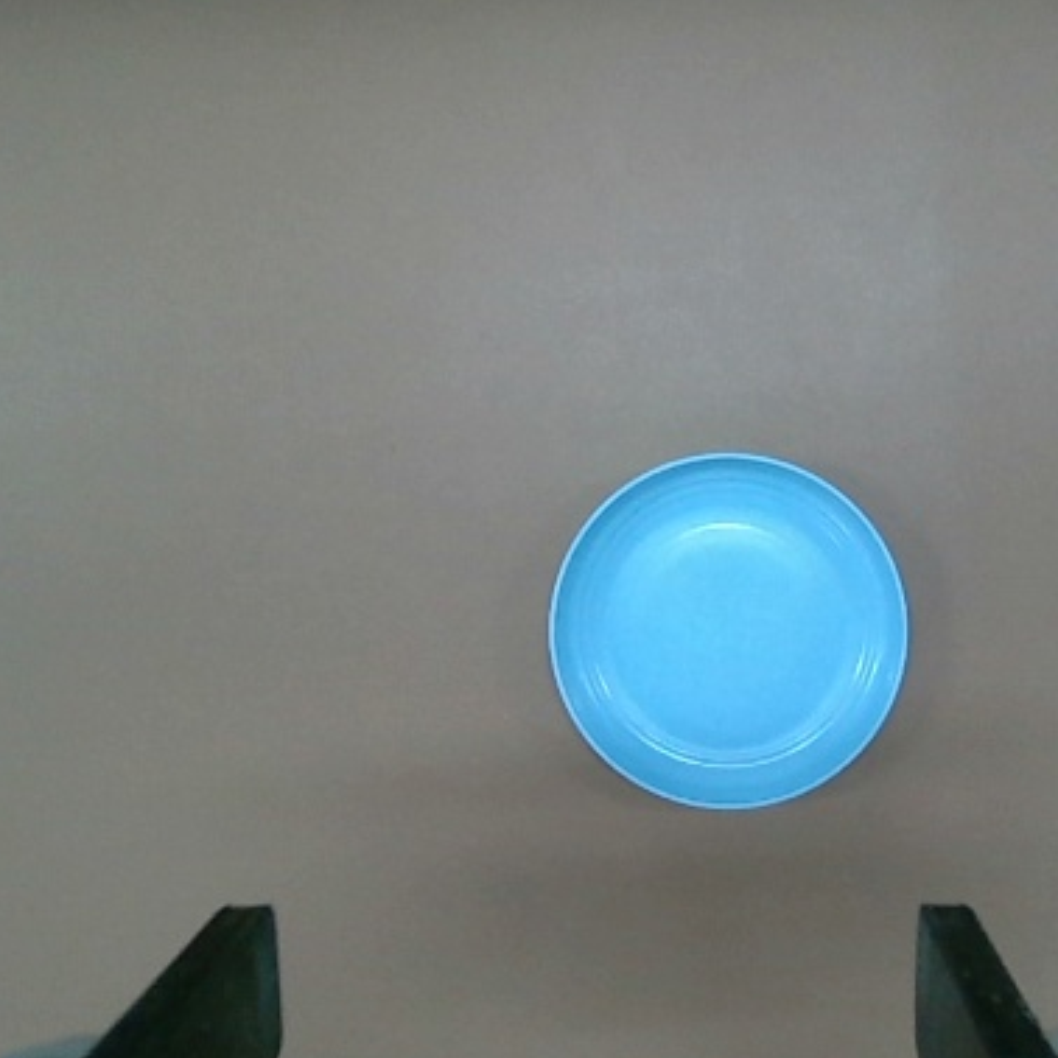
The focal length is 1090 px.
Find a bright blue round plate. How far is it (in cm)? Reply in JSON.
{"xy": [726, 617], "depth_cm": 61.4}
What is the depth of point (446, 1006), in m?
0.634
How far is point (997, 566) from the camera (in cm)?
61.5
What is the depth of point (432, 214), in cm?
61.9
